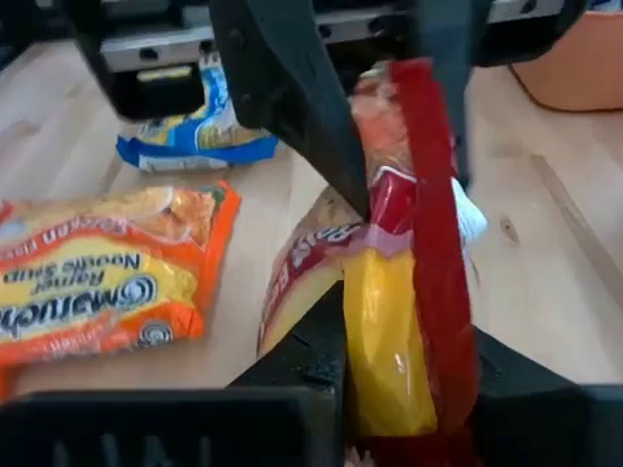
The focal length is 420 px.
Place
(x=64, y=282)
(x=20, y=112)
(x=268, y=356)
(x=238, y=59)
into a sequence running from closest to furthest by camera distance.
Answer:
(x=268, y=356)
(x=238, y=59)
(x=64, y=282)
(x=20, y=112)

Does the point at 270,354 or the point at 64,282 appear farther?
the point at 64,282

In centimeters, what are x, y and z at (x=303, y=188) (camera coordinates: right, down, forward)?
(-0.5, -3.0, 28.5)

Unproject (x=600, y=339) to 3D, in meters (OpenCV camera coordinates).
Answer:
(0.135, 0.050, 0.187)

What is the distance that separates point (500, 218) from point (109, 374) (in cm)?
22.5

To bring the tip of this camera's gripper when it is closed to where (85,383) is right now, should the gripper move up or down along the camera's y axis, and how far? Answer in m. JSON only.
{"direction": "down", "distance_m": 0.052}

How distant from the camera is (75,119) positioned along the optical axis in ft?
1.266

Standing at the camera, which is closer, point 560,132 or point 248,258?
point 248,258

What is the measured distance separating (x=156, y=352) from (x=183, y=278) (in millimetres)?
38

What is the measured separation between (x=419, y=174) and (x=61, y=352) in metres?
0.180

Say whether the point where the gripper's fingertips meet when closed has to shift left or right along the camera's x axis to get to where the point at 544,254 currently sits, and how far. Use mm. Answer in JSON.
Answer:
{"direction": "right", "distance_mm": 110}

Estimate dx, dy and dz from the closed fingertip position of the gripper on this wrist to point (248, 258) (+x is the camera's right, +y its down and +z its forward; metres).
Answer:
(-0.054, -0.003, 0.139)

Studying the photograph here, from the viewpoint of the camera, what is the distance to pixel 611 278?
0.209 m

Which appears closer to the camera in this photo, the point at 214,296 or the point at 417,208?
the point at 417,208

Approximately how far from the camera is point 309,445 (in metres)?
0.035

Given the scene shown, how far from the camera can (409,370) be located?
0.220 feet

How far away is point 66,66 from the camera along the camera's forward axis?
474 millimetres

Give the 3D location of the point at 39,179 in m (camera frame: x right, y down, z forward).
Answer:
(-0.201, -0.040, 0.325)

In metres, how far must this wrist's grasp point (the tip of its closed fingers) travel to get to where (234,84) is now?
0.091

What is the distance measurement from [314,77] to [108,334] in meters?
0.146

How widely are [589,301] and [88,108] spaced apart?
422mm

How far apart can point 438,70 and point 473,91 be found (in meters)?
0.268

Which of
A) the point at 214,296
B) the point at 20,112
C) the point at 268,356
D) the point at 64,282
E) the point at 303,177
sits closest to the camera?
the point at 268,356

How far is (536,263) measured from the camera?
22.1 centimetres

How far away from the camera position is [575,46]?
10.75 inches

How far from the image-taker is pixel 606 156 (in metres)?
0.275

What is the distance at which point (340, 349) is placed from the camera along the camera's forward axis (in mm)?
69
